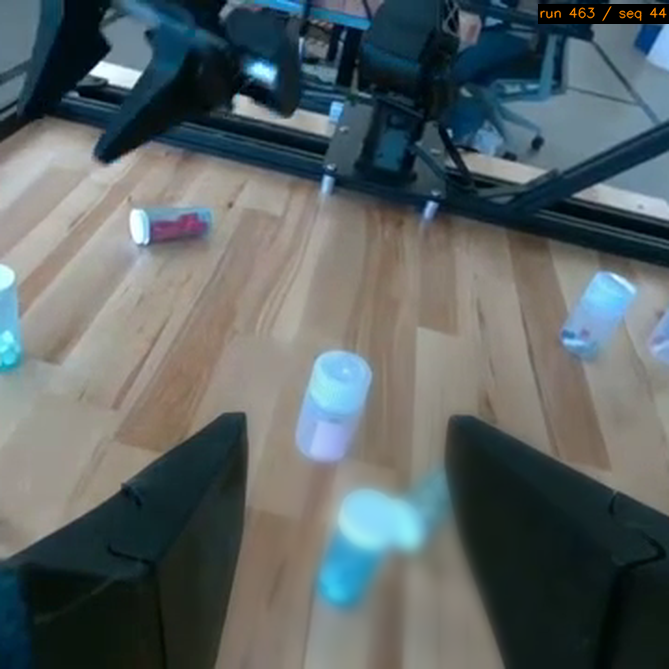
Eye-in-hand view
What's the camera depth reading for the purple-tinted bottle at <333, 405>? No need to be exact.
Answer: 321 millimeters
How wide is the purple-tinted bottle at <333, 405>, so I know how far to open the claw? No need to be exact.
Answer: 33 millimeters
